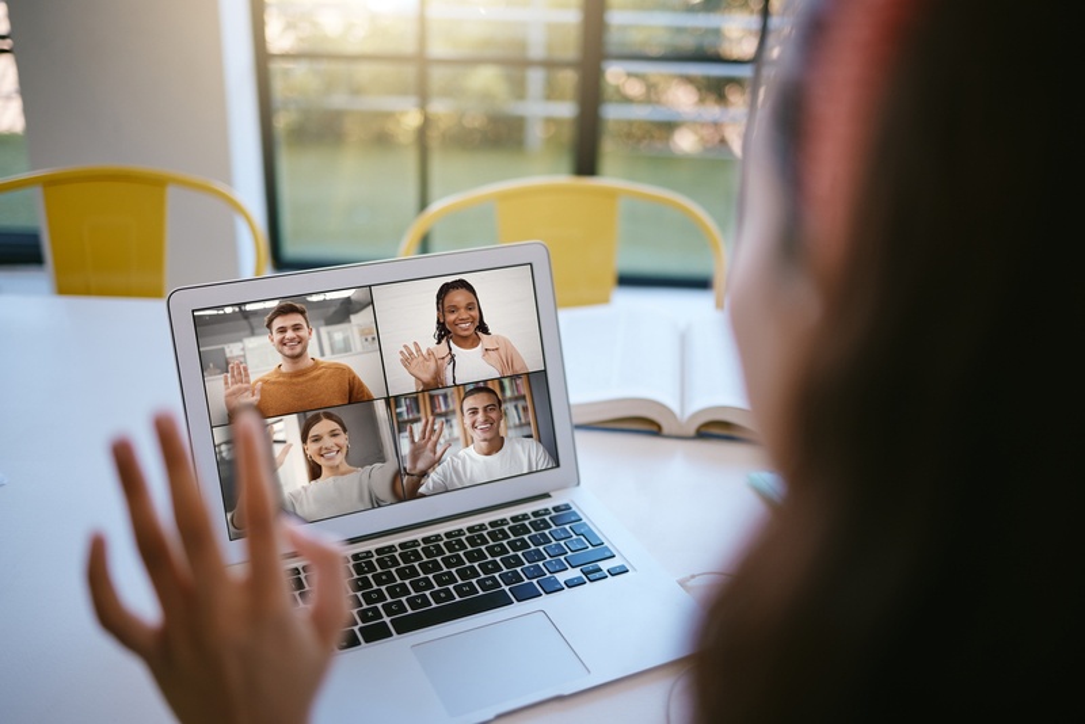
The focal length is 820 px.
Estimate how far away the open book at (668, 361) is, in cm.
110.5
